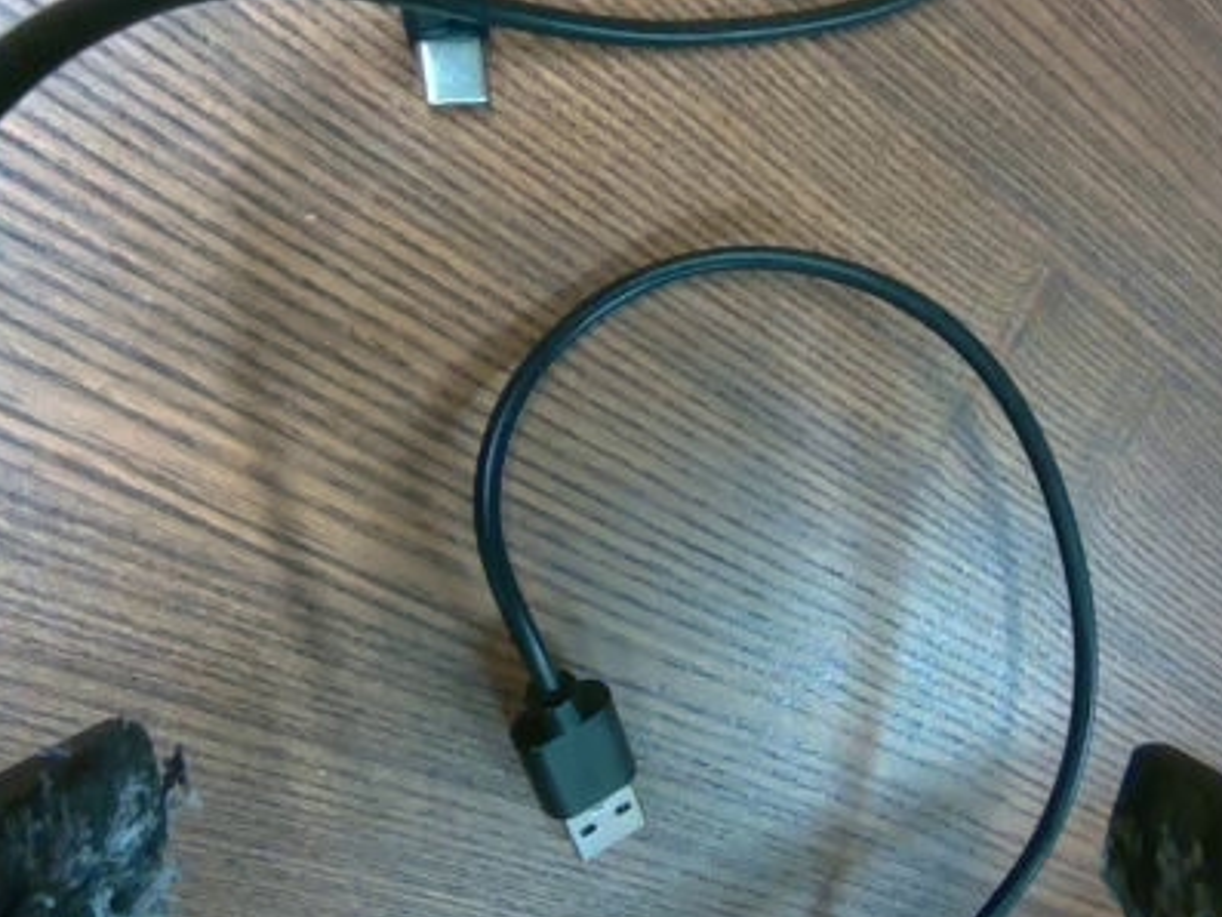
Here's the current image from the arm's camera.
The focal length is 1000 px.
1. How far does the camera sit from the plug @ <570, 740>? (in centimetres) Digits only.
14.2
